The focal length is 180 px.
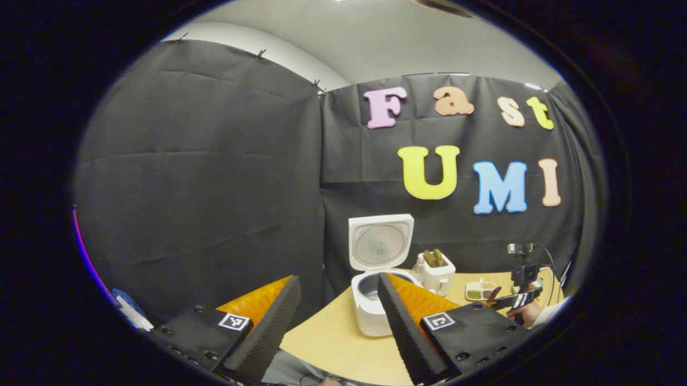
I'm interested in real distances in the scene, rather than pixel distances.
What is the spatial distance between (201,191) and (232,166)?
20.8cm

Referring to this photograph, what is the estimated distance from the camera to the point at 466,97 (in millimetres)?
800

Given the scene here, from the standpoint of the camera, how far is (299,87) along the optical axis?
1127 millimetres

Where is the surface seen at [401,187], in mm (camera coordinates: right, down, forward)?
(352, -39, 1050)

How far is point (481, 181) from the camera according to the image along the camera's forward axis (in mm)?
807

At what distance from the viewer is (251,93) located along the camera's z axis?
2.514ft

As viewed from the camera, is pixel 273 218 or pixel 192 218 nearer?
pixel 192 218

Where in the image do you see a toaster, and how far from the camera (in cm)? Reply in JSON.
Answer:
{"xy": [436, 271], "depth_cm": 63.4}

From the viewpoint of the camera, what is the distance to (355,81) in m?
3.048

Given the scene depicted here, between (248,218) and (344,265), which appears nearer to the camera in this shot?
(248,218)

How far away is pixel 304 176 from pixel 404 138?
0.703 meters

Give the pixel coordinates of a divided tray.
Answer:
(480, 290)

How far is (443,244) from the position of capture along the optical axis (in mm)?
917

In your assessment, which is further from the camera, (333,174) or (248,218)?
(333,174)

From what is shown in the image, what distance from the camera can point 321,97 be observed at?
138.2cm

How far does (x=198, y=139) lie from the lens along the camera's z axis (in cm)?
54.0

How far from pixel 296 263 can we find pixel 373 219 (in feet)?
2.128

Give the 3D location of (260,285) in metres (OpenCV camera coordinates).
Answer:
(-0.444, 0.560, 0.762)

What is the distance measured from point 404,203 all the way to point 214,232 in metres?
1.026
